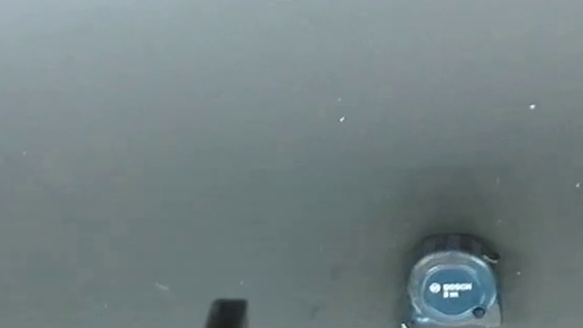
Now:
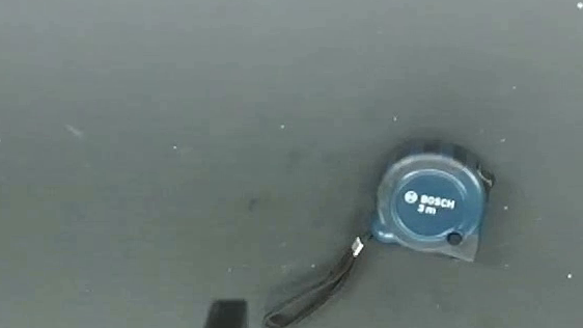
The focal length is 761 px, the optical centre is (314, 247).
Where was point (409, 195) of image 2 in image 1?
[433, 286]
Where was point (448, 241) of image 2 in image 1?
[474, 315]
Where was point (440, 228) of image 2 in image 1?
[465, 307]
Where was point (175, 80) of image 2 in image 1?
[229, 232]
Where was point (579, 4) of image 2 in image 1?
[532, 105]
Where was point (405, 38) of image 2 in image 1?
[400, 162]
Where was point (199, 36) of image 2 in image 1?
[239, 196]
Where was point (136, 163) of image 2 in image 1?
[214, 301]
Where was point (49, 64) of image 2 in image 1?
[130, 242]
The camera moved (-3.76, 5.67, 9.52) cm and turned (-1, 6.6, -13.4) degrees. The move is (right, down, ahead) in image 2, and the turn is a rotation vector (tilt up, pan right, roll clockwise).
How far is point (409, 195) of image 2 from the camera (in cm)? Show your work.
In image 1: (433, 286)
Lens distortion: small
Corrected for the turn = (433, 286) rotated by (1, -6.6, 13.4) degrees = (335, 289)
Disparity in y = 289 − 195 = 94 px
Pixels from centre = 289 − 247 = 42 px
Depth = (focal length × move down − pixels from centre × move ahead) / disparity = (761 × 5.67 − 42 × 9.52) / 94 = (4314.87 − 399.84) / 94 = 3915.03 / 94 = 41.6 cm
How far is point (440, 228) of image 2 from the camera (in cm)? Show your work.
In image 1: (465, 307)
Lens distortion: small
Corrected for the turn = (465, 307) rotated by (1, -6.6, 13.4) degrees = (360, 316)
Disparity in y = 316 − 228 = 88 px
Pixels from centre = 316 − 247 = 69 px
Depth = (focal length × move down − pixels from centre × move ahead) / disparity = (761 × 5.67 − 69 × 9.52) / 88 = (4314.87 − 656.88) / 88 = 3657.99 / 88 = 41.6 cm
